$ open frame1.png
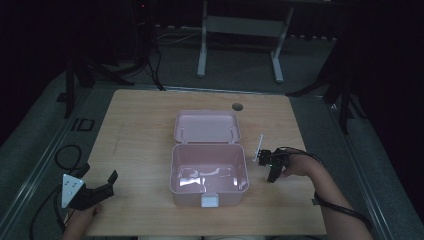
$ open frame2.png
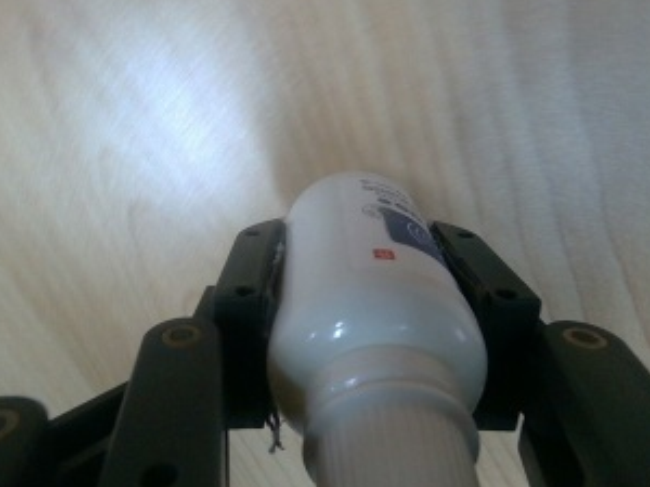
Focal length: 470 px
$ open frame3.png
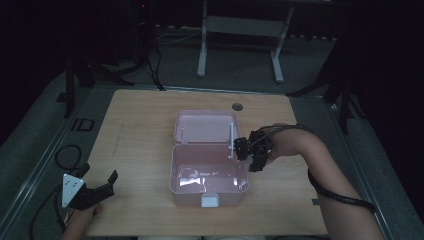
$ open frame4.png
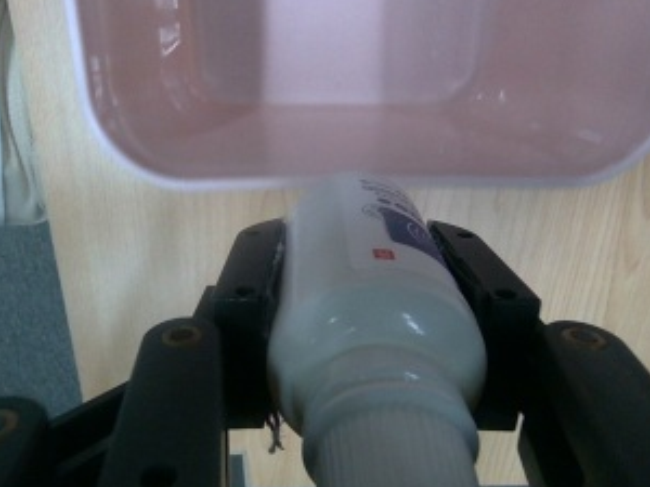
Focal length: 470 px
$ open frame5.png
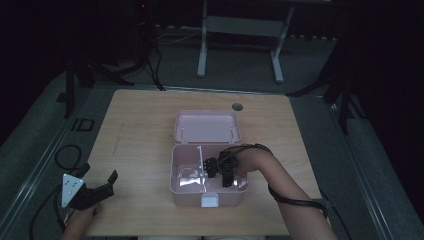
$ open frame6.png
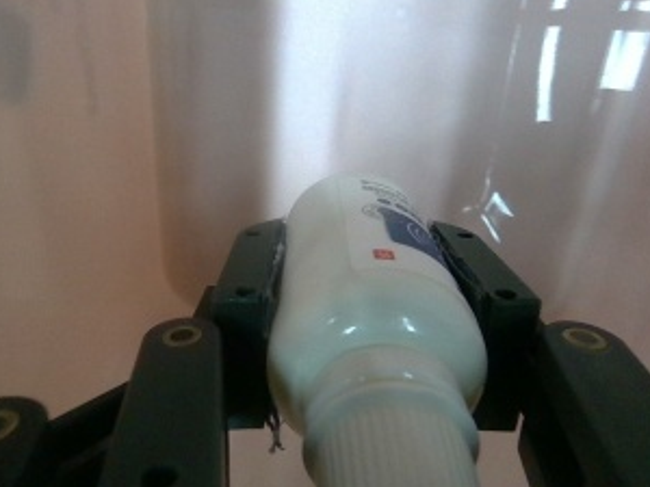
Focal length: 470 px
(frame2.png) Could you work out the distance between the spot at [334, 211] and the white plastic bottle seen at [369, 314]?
roughly 2.7 cm
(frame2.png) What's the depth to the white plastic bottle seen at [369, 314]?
roughly 6.7 cm
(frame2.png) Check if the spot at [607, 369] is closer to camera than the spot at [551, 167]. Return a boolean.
true
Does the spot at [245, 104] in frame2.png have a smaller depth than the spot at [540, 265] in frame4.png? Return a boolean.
true
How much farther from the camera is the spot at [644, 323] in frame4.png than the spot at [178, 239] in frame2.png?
19.6 cm
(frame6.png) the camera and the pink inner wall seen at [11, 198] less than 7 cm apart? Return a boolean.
false
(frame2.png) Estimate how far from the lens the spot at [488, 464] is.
roughly 16.4 cm
